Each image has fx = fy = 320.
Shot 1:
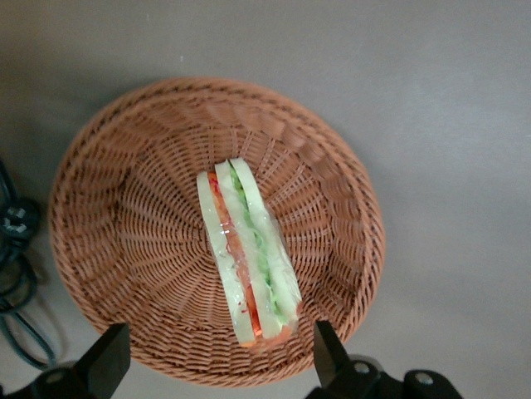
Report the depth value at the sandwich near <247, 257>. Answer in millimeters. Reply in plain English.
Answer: It's roughly 230 mm from the lens.
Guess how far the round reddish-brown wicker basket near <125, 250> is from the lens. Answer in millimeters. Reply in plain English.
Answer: About 329 mm from the camera.
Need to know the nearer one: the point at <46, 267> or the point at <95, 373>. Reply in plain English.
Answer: The point at <95, 373> is in front.
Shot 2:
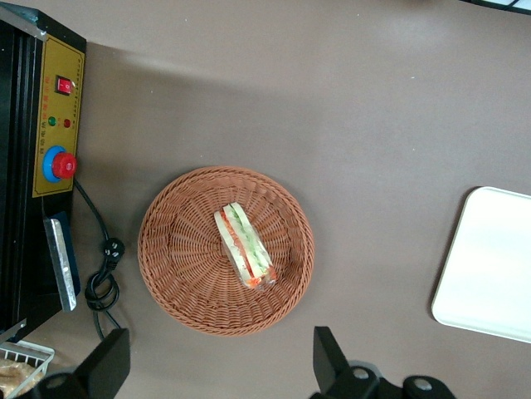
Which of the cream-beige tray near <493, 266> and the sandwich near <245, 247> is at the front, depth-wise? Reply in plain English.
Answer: The sandwich, it seems.
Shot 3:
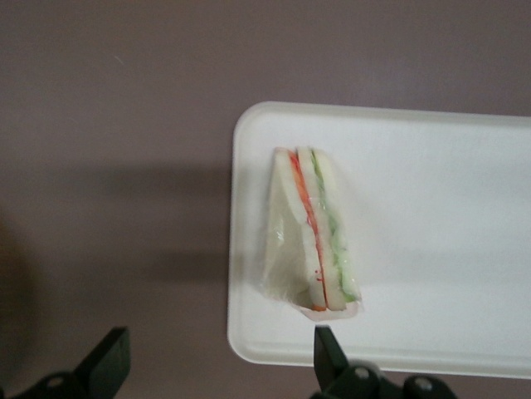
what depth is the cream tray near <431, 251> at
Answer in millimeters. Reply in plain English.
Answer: Roughly 316 mm.
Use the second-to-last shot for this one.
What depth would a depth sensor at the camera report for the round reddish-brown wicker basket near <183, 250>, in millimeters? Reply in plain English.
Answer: Somewhere near 576 mm.
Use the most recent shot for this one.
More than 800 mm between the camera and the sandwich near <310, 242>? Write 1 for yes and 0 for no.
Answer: 0
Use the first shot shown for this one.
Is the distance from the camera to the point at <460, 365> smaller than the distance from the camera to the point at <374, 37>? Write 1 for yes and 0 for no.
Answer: 0
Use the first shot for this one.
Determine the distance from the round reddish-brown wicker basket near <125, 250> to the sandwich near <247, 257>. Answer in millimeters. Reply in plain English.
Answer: Estimated: 165 mm.
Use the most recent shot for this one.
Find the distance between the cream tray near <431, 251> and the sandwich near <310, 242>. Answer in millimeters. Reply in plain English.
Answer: Looks like 120 mm.
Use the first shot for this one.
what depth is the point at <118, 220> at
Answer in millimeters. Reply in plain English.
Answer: The camera is 320 mm from the point at <118, 220>.
